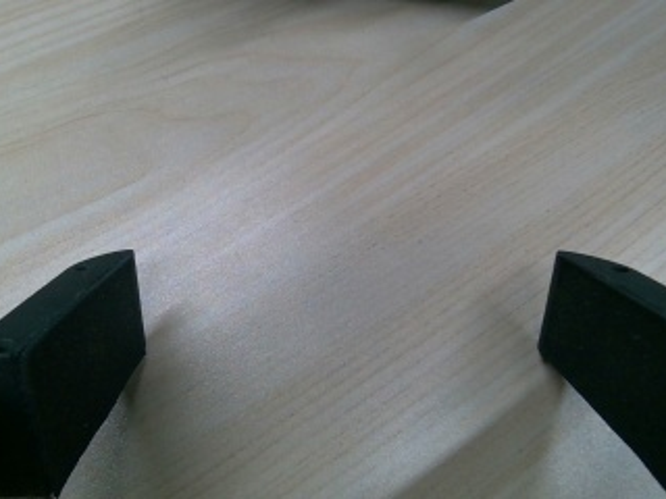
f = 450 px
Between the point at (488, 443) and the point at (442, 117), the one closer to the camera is the point at (488, 443).
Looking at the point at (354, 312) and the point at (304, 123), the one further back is the point at (304, 123).
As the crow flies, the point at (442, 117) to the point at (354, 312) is 90mm.
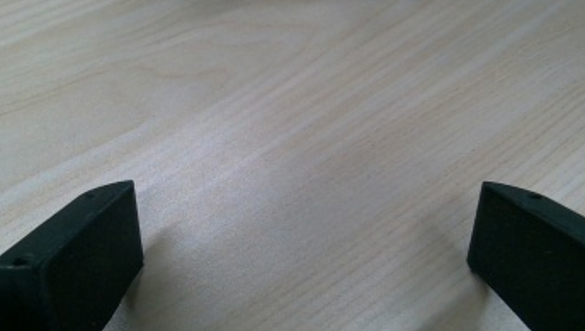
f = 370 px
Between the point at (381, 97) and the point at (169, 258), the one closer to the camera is the point at (169, 258).
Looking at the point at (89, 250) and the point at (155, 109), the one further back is the point at (155, 109).
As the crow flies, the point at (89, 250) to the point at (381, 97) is 138mm.
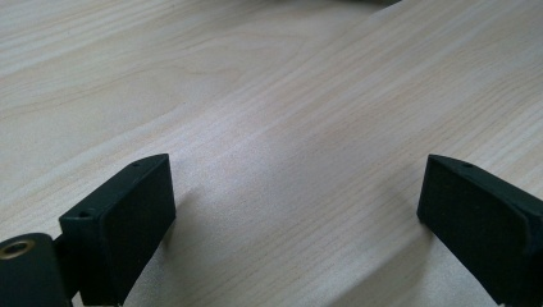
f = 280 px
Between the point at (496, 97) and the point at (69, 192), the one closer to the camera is the point at (69, 192).
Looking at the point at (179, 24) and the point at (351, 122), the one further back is the point at (179, 24).
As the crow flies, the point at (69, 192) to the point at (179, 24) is 132mm.
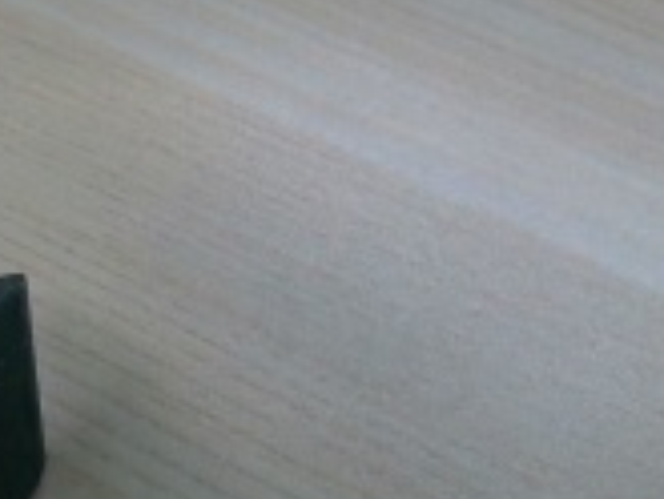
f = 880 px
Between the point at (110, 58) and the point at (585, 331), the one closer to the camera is the point at (585, 331).
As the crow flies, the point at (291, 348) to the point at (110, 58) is 73mm.
